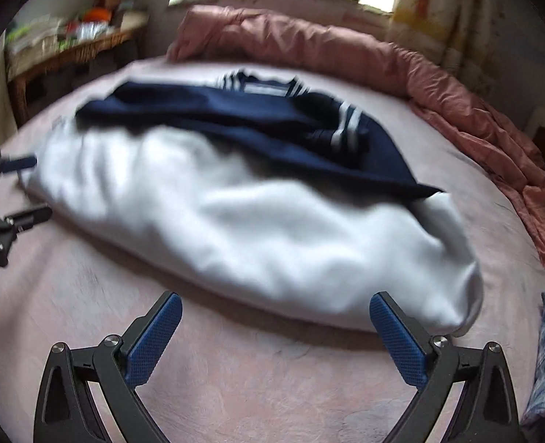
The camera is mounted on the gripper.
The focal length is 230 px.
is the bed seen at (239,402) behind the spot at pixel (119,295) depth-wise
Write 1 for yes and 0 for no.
0

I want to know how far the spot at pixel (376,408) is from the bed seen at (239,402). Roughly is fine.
That's roughly 9 centimetres.

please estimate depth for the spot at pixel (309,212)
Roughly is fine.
18 centimetres, roughly.

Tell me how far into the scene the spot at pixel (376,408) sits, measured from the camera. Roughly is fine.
It's 9 centimetres away.

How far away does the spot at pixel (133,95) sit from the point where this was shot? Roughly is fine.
Roughly 29 centimetres.

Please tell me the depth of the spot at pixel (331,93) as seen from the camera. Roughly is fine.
It's about 48 centimetres away.

